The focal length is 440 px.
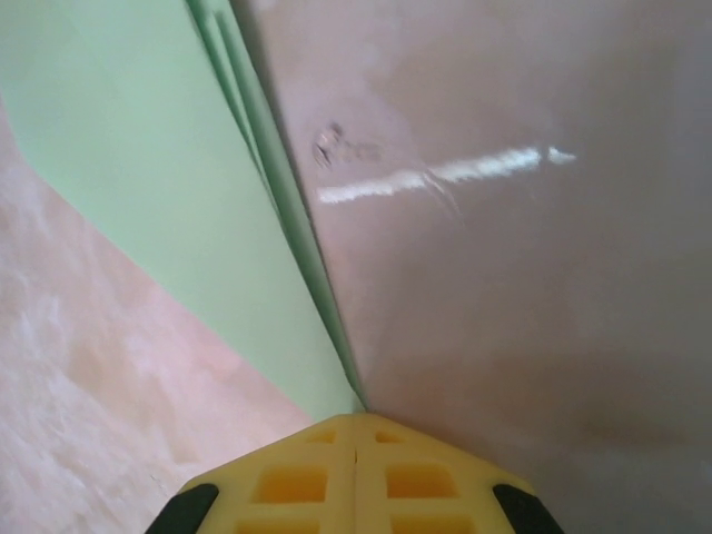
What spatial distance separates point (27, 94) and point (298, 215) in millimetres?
100

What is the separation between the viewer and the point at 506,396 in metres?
0.073

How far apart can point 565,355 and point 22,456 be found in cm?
25.7

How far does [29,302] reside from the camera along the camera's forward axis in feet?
0.528

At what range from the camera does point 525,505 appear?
0.058 metres

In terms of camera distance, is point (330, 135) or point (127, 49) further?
point (127, 49)

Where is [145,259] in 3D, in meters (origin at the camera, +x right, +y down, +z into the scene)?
(-0.056, -0.003, 0.116)

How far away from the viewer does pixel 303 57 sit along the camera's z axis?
0.248 ft

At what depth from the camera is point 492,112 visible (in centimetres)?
6.2

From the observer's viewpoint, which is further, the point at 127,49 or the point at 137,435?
the point at 137,435

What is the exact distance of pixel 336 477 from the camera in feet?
0.214

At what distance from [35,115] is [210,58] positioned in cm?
7.4

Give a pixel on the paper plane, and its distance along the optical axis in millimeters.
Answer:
[134, 167], 108 millimeters

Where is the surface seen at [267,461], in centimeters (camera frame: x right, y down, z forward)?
(-1.4, 3.1, 7.0)

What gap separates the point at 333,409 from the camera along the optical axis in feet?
0.310

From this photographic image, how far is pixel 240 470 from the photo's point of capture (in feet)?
0.221

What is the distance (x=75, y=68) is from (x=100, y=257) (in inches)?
1.99
